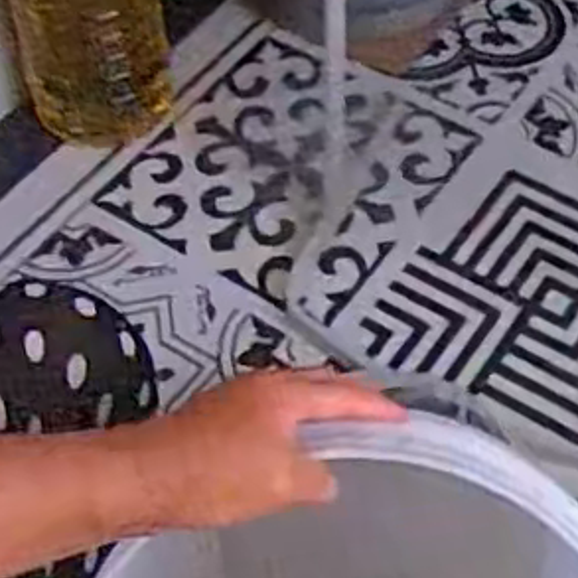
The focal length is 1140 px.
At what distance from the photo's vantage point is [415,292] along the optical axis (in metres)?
1.157

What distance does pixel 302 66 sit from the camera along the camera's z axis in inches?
53.22

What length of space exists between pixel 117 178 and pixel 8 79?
7.34 inches

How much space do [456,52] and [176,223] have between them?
0.412 meters

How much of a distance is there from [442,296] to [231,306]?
21.3 cm

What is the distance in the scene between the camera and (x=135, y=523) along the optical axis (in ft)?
1.651

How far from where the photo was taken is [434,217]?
47.53 inches

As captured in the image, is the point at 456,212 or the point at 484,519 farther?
the point at 456,212

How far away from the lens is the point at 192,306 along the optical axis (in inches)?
45.36

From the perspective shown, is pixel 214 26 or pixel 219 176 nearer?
pixel 219 176

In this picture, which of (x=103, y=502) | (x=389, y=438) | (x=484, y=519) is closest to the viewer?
(x=103, y=502)

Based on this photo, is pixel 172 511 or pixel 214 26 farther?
pixel 214 26

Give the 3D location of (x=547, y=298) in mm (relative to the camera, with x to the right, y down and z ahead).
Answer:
(263, 10, 1152)

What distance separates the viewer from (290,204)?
1222 millimetres

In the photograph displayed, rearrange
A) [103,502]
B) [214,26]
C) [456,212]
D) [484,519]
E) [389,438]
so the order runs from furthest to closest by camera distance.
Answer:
[214,26] → [456,212] → [484,519] → [389,438] → [103,502]

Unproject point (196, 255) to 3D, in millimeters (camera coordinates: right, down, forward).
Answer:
(-95, -35, 1181)

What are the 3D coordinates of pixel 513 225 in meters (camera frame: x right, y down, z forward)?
(0.238, -0.067, 1.197)

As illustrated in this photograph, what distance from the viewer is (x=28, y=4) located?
1.202m

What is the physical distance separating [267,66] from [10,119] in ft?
0.994

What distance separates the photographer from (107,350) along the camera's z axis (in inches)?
24.70

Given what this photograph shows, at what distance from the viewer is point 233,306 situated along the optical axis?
1.152 meters

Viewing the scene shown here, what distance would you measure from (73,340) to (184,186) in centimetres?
63.8

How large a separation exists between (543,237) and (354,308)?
8.60 inches
